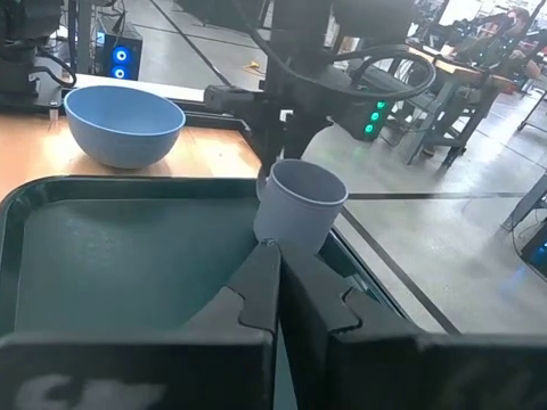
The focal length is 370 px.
Input: Say the depth of the spot at pixel (309, 88). In metres, please. Round it.
Output: 0.4
Input: Give me the range from the camera to the spot at pixel (498, 71). In metres, please. Round it.
Output: 3.5
Input: Which one is closer up, the spot at pixel (133, 78) or the spot at pixel (378, 175)?
Output: spot at pixel (133, 78)
Input: Which would the camera see as farther away: the spot at pixel (504, 129) or the spot at pixel (302, 139)?
Output: spot at pixel (504, 129)
Input: distance camera the spot at pixel (439, 221)
In metres, please. Round it.
Output: 2.7
Input: The spot at pixel (504, 129) is how far from the spot at pixel (133, 78)? In metres, please. Round it.
Output: 4.6
